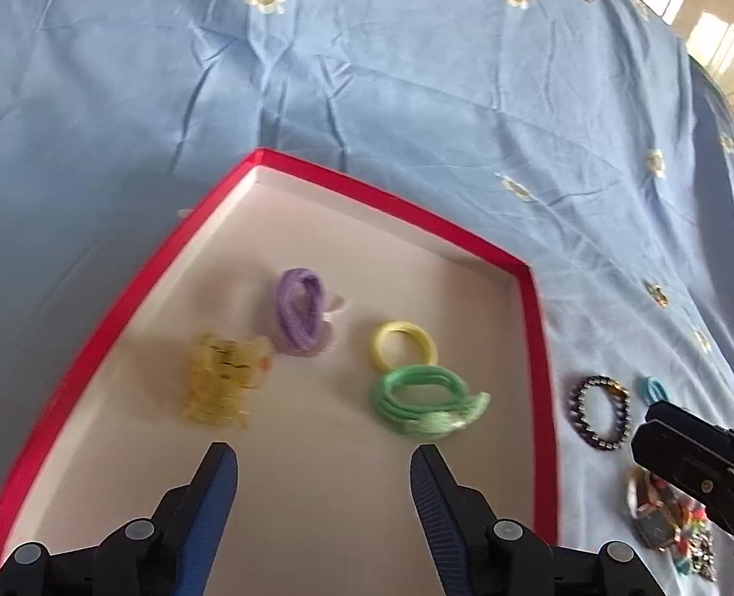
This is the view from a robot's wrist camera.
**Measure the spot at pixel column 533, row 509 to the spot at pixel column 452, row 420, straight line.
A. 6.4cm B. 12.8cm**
A

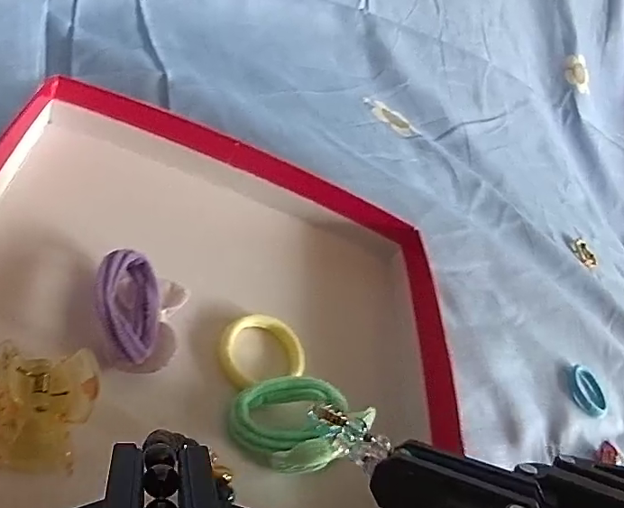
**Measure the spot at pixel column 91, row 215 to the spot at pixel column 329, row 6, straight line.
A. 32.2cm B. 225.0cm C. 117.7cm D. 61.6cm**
A

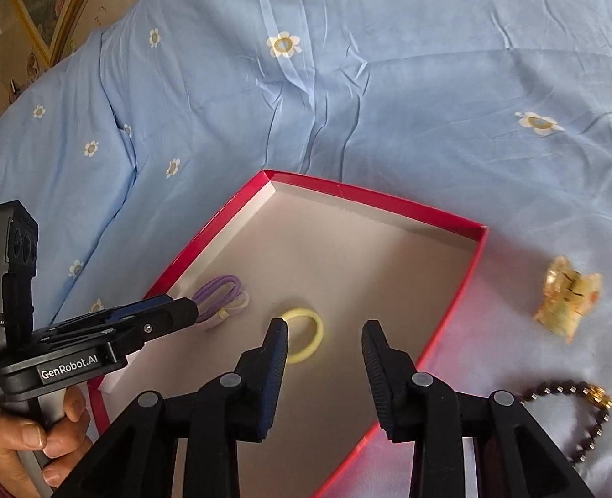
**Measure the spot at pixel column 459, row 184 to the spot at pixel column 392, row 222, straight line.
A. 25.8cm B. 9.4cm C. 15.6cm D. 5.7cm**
D

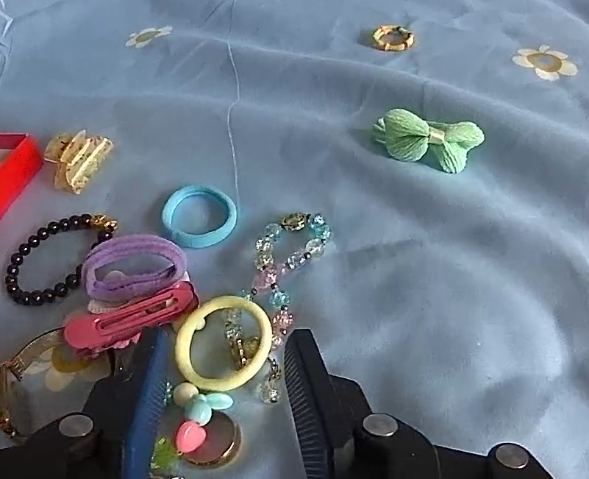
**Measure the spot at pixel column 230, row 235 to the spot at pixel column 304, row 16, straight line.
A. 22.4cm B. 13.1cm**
A

